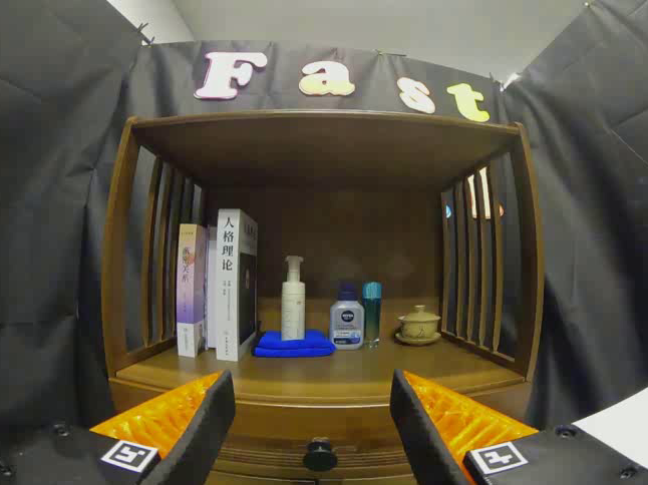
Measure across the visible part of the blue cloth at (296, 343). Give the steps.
Real size ~ 12.3 cm
Edges: (255, 345), (330, 342)
Apparent size = sqrt((330 - 255)**2 + (345 - 342)**2) = 75 px
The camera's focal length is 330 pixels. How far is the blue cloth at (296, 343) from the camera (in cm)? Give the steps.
Depth = focal length * real size / apparent size = 330 * 12.3 / 75 = 54.1 cm
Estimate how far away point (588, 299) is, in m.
0.820
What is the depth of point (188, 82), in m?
1.204
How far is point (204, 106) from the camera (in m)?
1.216
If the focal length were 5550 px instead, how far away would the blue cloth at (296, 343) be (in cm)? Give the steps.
Depth = focal length * real size / apparent size = 5550 * 12.3 / 75 = 910.2 cm
